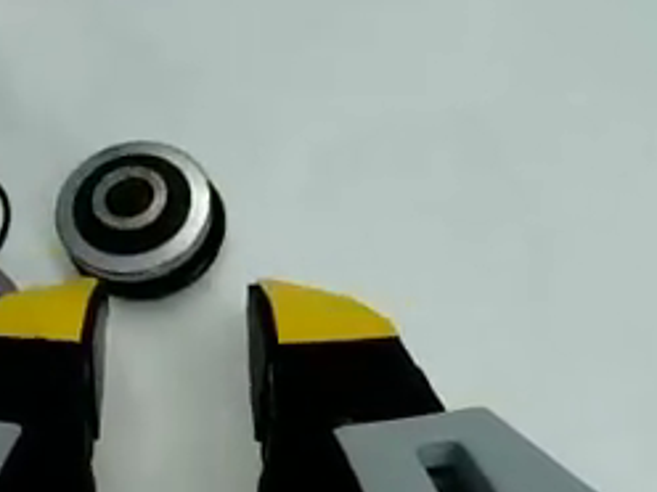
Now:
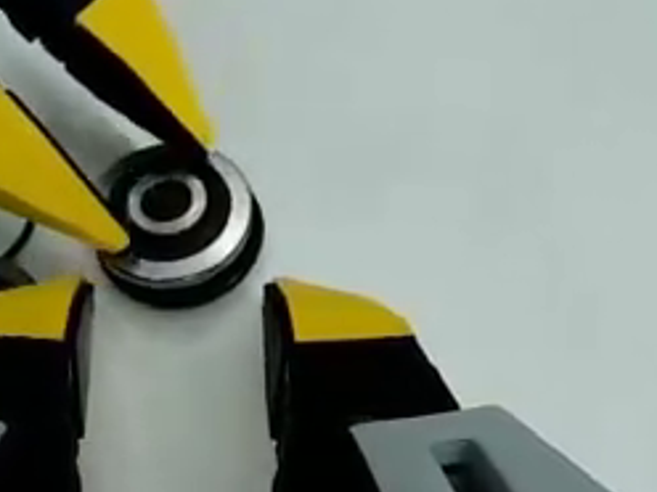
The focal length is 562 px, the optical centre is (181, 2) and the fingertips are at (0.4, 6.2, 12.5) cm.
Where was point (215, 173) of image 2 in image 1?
[175, 168]
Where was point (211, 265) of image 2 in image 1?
[172, 257]
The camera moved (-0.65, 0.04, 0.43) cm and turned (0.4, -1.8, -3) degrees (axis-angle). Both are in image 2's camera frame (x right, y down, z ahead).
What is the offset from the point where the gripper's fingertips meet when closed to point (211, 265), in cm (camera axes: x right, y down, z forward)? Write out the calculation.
In image 1: (172, 257)
Lens distortion: too large to triangulate
Estimated depth: about 11.9 cm
Right of the camera: about 0.7 cm
Down from the camera: about 6.0 cm
From the fingertips = (right, down, depth) - fingertips = (0.7, 6.0, 11.9) - (0.4, 6.2, 12.5) = (0.3, -0.2, -0.6) cm
Between the fingers? yes
